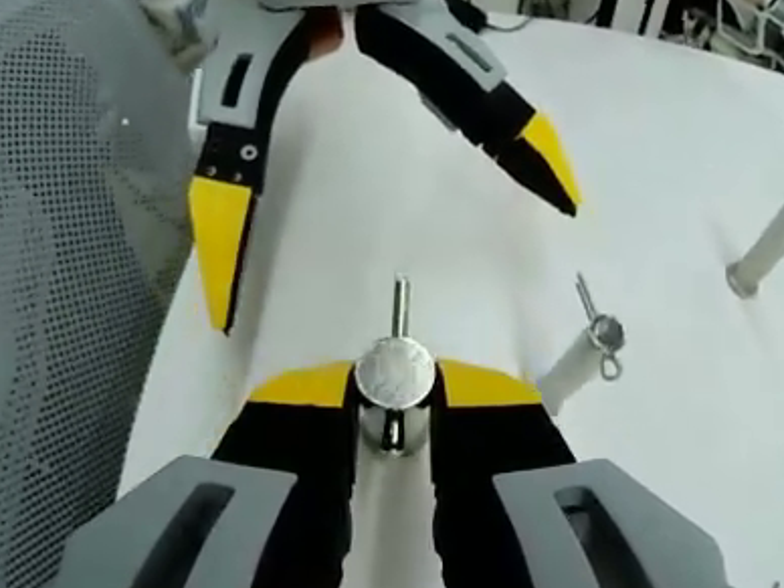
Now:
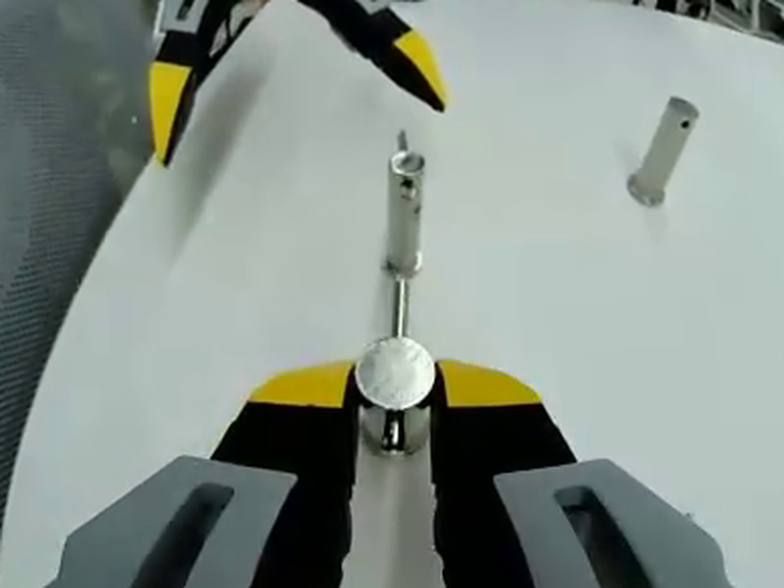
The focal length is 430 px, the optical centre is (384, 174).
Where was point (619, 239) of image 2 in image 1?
[726, 338]
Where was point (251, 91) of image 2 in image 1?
[312, 153]
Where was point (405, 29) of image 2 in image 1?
[529, 111]
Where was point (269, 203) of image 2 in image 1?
[372, 322]
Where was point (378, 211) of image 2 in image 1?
[506, 330]
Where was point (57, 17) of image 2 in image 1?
[62, 54]
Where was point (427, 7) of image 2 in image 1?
[487, 43]
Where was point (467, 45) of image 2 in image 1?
[544, 97]
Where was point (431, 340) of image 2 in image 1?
hidden
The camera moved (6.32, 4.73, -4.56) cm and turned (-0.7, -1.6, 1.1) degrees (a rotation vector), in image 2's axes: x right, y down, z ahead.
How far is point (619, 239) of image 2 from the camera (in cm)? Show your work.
In image 1: (726, 338)
Lens distortion: too large to triangulate
Depth by eye ≈ 20.4 cm
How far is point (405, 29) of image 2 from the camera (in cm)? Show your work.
In image 1: (529, 111)
Lens distortion: too large to triangulate
Depth by eye ≈ 23.8 cm
